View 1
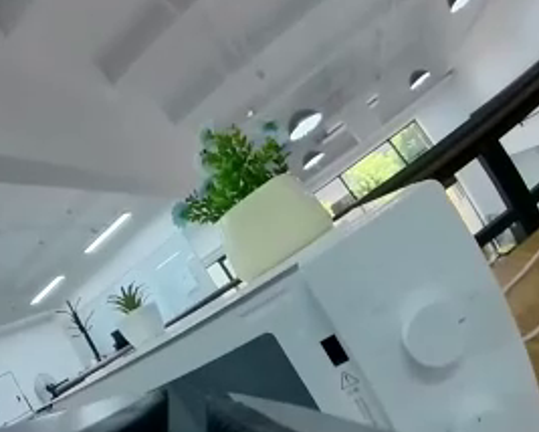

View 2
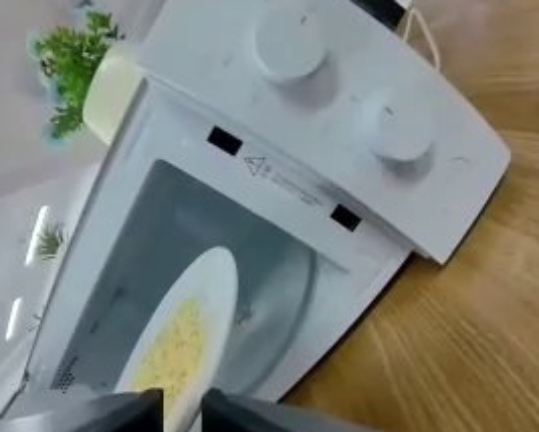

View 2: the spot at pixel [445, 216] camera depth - 0.21 m
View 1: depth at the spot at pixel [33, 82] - 1.70 m
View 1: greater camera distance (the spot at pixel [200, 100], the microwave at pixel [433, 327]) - the spot at pixel [200, 100]
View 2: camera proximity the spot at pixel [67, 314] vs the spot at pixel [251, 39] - the spot at pixel [251, 39]
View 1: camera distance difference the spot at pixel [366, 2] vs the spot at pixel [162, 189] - 1.31 m
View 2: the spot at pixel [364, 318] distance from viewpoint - 0.29 m
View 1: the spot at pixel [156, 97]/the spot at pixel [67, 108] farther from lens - the spot at pixel [156, 97]
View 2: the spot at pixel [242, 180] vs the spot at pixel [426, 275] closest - the spot at pixel [242, 180]
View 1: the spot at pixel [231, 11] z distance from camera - 3.29 m
